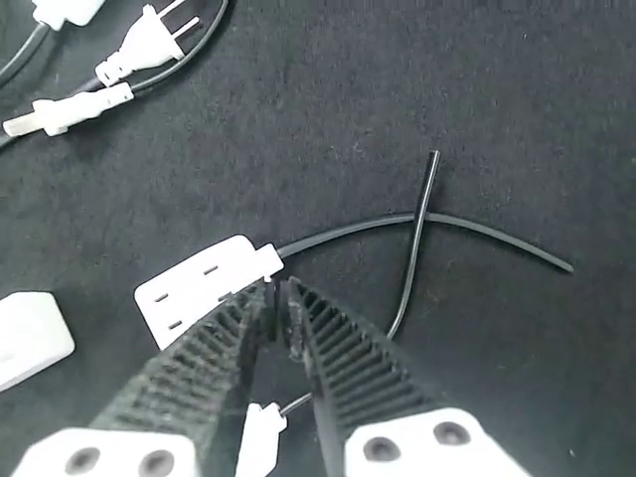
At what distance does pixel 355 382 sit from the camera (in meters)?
0.092

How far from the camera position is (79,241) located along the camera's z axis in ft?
0.652

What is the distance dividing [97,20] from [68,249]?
0.108m

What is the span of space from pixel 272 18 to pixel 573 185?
151mm

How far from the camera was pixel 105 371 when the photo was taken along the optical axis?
0.190 metres

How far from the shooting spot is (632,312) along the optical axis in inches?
7.20

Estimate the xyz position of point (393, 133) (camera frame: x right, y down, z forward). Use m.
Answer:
(0.035, -0.043, 0.198)

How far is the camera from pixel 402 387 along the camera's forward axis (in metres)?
0.089

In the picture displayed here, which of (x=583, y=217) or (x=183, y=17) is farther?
(x=183, y=17)

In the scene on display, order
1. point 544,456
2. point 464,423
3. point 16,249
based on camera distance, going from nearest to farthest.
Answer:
1. point 464,423
2. point 544,456
3. point 16,249

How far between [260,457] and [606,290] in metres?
0.152

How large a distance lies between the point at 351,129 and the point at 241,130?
0.049m

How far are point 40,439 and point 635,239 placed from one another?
26.0 centimetres

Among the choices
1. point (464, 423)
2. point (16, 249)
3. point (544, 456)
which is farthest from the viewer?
point (16, 249)

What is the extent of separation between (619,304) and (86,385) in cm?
22.2

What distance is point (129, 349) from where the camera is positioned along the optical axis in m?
0.191

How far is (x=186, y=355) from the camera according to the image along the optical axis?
0.319ft

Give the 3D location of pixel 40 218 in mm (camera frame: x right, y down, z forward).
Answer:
(-121, -6, 201)

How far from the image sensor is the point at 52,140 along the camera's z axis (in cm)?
20.6

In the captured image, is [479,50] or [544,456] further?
[479,50]

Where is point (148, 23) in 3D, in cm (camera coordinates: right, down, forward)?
(-7.2, -9.1, 19.9)

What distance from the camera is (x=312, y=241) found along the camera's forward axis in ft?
0.628
